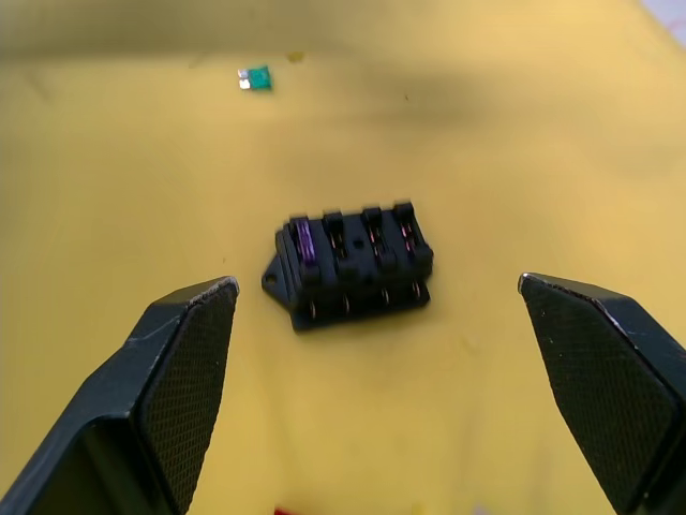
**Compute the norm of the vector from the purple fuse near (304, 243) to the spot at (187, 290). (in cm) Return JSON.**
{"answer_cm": 9.4}

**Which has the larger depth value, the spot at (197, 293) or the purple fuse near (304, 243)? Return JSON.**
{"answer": "purple fuse near (304, 243)"}

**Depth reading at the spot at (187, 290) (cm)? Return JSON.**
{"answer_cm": 8.7}

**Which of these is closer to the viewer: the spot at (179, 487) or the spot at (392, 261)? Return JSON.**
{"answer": "spot at (179, 487)"}

